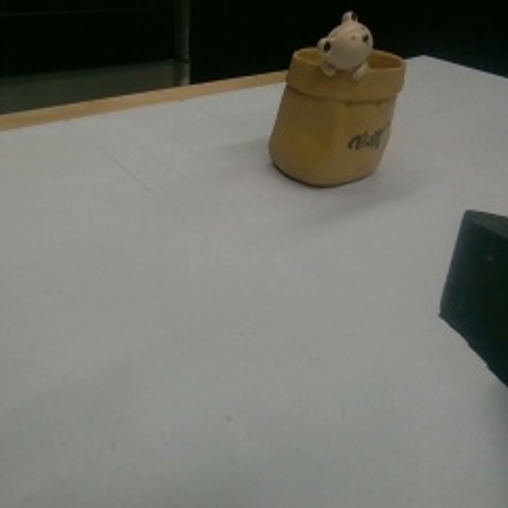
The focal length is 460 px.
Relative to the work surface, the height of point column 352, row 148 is 3 centimetres.
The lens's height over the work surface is 15 centimetres.
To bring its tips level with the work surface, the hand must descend 9 centimetres.
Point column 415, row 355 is 0 centimetres above the work surface.
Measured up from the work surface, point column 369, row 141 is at 3 centimetres.
